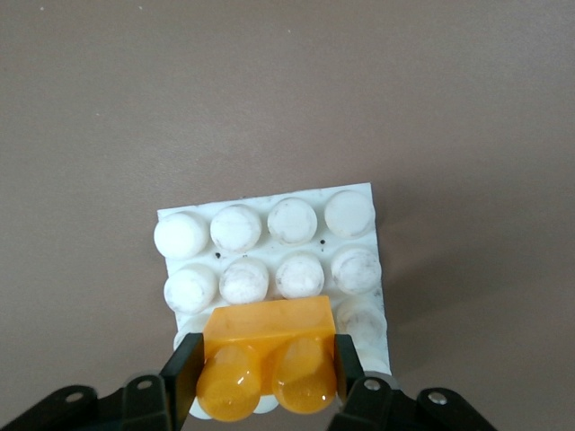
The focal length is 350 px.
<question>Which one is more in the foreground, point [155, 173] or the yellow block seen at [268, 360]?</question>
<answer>the yellow block seen at [268, 360]</answer>
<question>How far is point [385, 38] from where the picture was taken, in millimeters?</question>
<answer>about 198 millimeters</answer>
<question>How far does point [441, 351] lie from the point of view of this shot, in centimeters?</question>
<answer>about 21.9 centimeters</answer>
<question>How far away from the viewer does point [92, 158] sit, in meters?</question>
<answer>about 0.209 meters</answer>
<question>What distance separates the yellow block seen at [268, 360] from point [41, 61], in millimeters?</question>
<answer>about 213 millimeters</answer>
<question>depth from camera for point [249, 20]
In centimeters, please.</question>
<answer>about 19.8 centimeters</answer>
